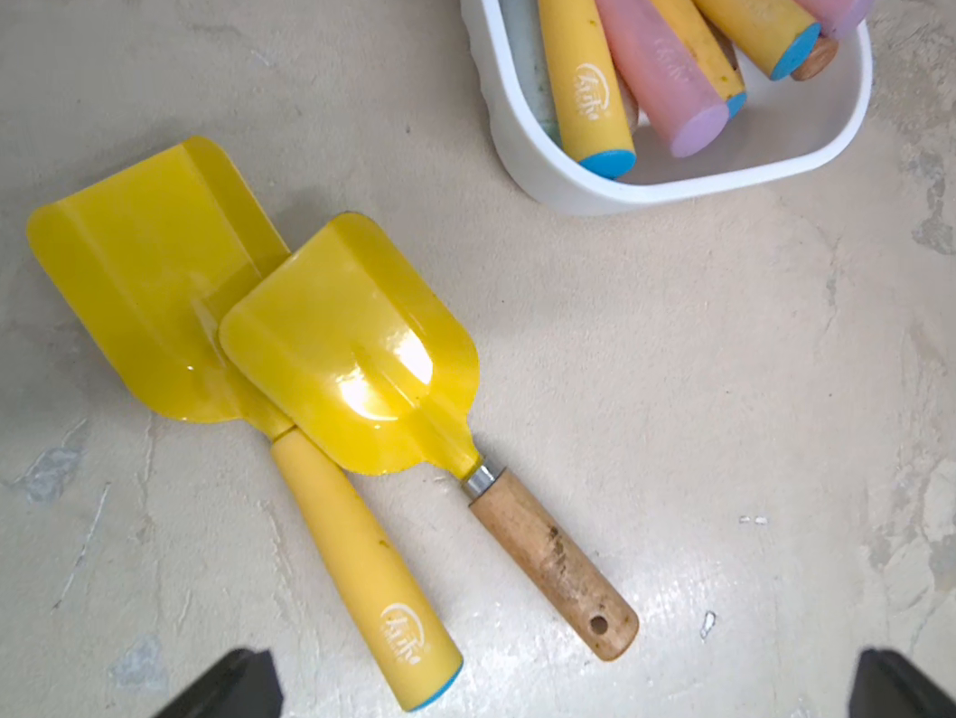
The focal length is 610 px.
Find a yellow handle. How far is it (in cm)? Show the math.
Location: (399, 625)
Edges: (290, 429), (438, 694)
Size in pixels = √((438 − 290)² + (694 − 429)²) = 304 px
Actual size ≈ 10.1 cm
Depth = focal length × actual size / size in pixels = 610 × 10.1 / 304 = 20.3 cm
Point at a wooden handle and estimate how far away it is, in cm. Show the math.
Location: (556, 564)
Edges: (488, 486), (627, 647)
Size in pixels = √((627 − 488)² + (647 − 486)²) = 213 px
Actual size ≈ 7.9 cm
Depth = focal length × actual size / size in pixels = 610 × 7.9 / 213 = 22.6 cm
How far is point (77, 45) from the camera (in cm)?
21.5
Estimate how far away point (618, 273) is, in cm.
28.1
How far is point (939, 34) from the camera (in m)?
0.365
